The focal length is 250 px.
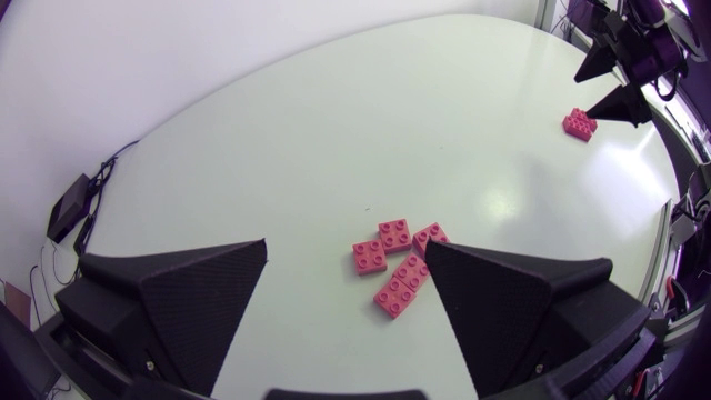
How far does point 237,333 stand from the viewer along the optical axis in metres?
0.234

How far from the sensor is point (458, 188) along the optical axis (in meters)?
0.306

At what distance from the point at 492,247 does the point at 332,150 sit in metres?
0.258

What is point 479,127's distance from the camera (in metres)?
0.362

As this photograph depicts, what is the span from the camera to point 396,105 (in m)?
0.416

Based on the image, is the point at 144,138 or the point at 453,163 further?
the point at 144,138

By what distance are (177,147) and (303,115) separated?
11.44 inches

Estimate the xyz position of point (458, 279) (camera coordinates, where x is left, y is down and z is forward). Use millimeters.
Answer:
(-42, 36, 80)

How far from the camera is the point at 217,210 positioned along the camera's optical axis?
0.341 m

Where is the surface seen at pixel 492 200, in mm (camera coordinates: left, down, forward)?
(-194, 26, 287)

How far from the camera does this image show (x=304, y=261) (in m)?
0.281

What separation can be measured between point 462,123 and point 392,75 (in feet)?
0.606

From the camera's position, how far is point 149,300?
0.040 m

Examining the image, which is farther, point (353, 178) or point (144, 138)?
point (144, 138)

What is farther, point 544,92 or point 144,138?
point 144,138

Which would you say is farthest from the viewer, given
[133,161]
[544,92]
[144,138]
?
[144,138]

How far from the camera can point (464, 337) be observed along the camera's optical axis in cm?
7.1

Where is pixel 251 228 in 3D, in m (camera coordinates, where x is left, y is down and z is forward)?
(0.122, 0.063, 0.316)

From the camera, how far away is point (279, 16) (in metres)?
0.508

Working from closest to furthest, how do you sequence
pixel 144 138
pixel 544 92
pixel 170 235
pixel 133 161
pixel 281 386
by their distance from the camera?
pixel 281 386, pixel 170 235, pixel 544 92, pixel 133 161, pixel 144 138

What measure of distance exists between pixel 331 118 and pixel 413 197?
0.654 ft

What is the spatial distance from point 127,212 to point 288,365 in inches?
17.08

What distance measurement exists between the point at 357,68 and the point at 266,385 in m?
0.569
